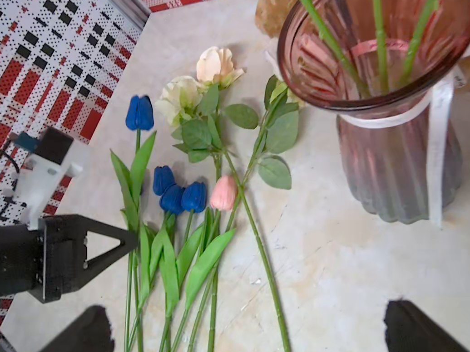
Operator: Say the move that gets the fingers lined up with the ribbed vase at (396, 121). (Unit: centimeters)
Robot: Right by 8.8 cm / up by 2.3 cm
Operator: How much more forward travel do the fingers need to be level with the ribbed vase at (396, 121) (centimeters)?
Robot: 10.8 cm
